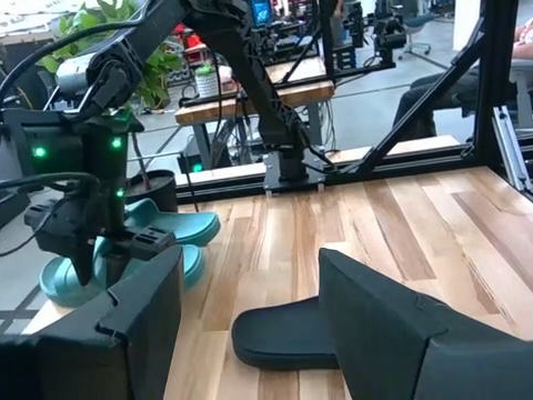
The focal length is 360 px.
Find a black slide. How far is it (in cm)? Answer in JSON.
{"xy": [281, 332], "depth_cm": 42.0}
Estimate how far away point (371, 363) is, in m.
0.073
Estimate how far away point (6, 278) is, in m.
2.723
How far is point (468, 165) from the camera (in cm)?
72.1
